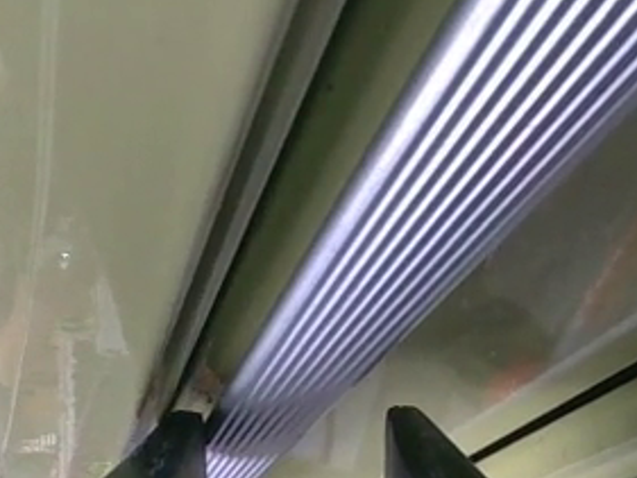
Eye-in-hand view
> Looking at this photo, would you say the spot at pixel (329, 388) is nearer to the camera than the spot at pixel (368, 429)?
yes
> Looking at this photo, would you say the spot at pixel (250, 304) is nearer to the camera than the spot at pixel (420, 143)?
no
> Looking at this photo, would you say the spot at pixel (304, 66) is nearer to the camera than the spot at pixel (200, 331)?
yes
